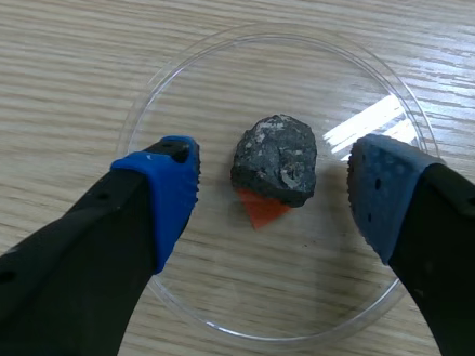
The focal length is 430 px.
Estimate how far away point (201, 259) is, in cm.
12.6
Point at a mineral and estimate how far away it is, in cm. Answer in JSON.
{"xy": [275, 160], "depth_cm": 11.2}
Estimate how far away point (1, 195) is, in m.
0.131
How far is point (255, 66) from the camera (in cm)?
13.7
